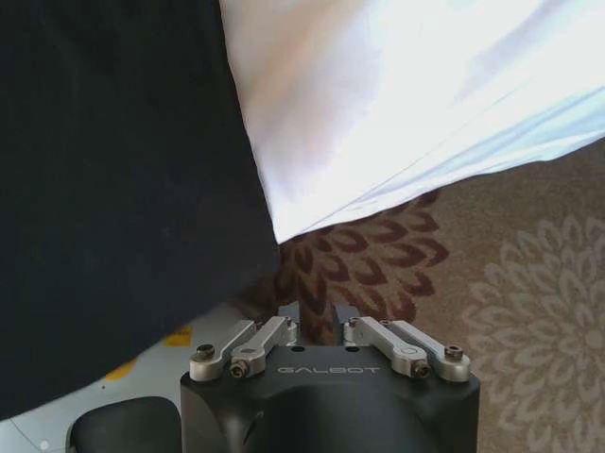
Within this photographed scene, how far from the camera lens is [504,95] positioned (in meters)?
0.213

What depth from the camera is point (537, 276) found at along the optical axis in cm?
82.3

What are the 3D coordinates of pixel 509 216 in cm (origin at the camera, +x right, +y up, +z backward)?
(47.6, 3.0, -82.5)

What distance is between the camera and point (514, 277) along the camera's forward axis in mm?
828

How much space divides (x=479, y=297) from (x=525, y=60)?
0.741 meters

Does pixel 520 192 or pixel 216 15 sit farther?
pixel 520 192

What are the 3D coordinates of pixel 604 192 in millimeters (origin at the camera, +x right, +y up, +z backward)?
(658, 81, -787)

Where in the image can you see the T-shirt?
(113, 170)

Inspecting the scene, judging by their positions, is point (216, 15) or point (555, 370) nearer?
point (216, 15)

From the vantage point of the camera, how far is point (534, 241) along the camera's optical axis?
0.821 metres

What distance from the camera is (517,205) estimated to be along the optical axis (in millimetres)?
822

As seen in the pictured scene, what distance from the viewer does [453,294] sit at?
33.26 inches

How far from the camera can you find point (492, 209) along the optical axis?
0.834 m

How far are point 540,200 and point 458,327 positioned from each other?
1.103ft

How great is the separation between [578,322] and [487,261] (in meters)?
0.234

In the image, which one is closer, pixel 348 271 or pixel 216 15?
pixel 216 15

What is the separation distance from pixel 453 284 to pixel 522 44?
73.0cm

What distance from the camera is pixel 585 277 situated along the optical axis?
31.92 inches
